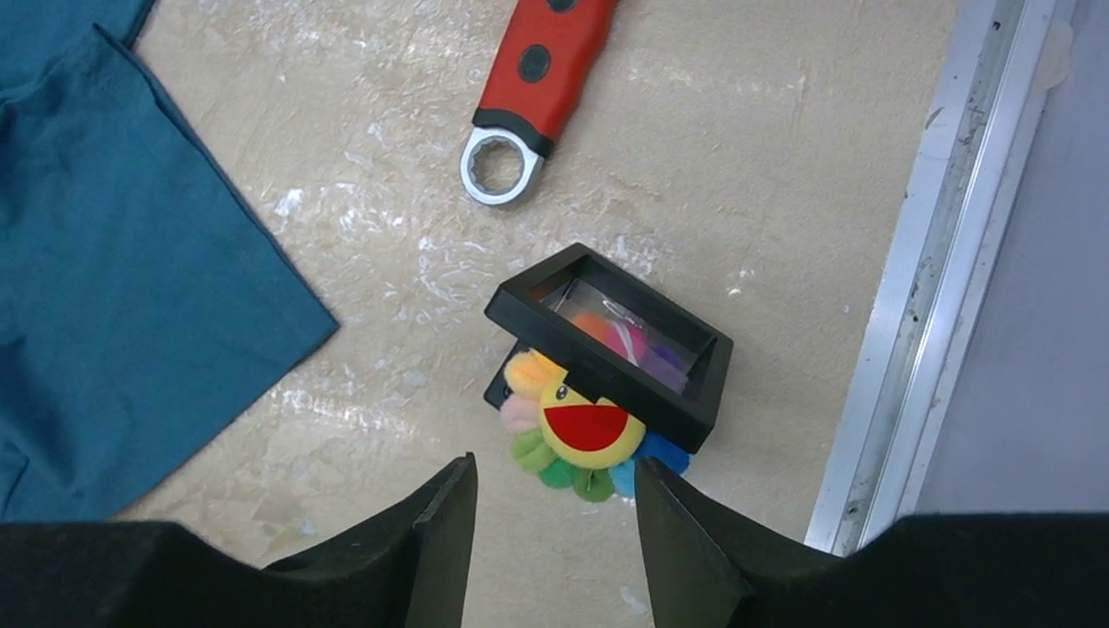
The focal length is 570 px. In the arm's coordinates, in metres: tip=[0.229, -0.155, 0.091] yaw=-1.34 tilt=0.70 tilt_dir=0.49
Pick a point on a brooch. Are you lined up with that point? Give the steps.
Brooch: pixel (585, 437)
Spot straight below the gripper: (589, 412)
Error right in the picture ~ -0.002 m
Error up in the picture ~ -0.009 m
Picture right, in the arm's axes = (cos(yaw), sin(yaw)) = (cos(-1.34), sin(-1.34)) = (0.229, -0.973)
Picture up, in the arm's axes = (-sin(yaw), cos(yaw)) = (0.973, 0.229)
Move = error right * picture right + error up * picture up = -0.002 * (0.229, -0.973) + (-0.009) * (0.973, 0.229) = (-0.009, 0.000) m
Goal = tip + move = (0.229, -0.155) + (-0.009, 0.000) = (0.220, -0.155) m
Distance to move = sqrt((-0.009)**2 + 0.000**2) = 0.009 m
Lined up (within 0.02 m)? 0.009 < 0.02, so yes
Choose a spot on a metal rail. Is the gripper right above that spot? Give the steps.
Metal rail: pixel (935, 262)
Spot straight below the gripper: (589, 412)
Error right in the picture ~ 0.127 m
Error up in the picture ~ 0.054 m
Picture right, in the arm's axes = (cos(yaw), sin(yaw)) = (cos(-1.34), sin(-1.34)) = (0.229, -0.973)
Picture up, in the arm's axes = (-sin(yaw), cos(yaw)) = (0.973, 0.229)
Move = error right * picture right + error up * picture up = 0.127 * (0.229, -0.973) + 0.054 * (0.973, 0.229) = (0.082, -0.111) m
Goal = tip + move = (0.229, -0.155) + (0.082, -0.111) = (0.311, -0.266) m
Distance to move = sqrt(0.082**2 + (-0.111)**2) = 0.138 m
Lined up (within 0.02 m)? 0.138 >= 0.02, so no
